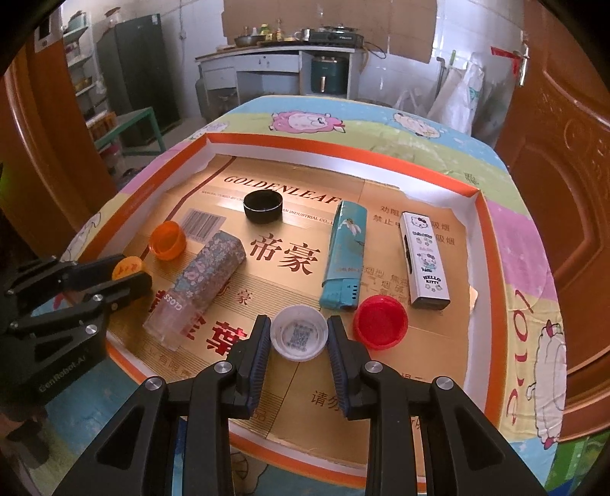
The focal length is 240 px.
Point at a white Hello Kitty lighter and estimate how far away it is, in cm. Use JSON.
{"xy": [423, 260], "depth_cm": 14.1}
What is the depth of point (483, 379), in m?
0.093
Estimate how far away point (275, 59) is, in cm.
111.3
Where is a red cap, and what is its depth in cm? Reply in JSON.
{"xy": [380, 321], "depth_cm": 12.2}
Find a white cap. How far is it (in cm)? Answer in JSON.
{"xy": [299, 337], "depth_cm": 12.2}
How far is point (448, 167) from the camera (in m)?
0.248
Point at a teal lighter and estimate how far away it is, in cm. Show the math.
Location: (343, 253)
Edges: (328, 253), (363, 259)
Size in pixels = √((363 − 328)² + (259 − 253)²) = 36 px
Real size ≈ 2.2 cm
Distance from the camera = focal length × real size / size in pixels = 240 × 2.2 / 36 = 14.7 cm
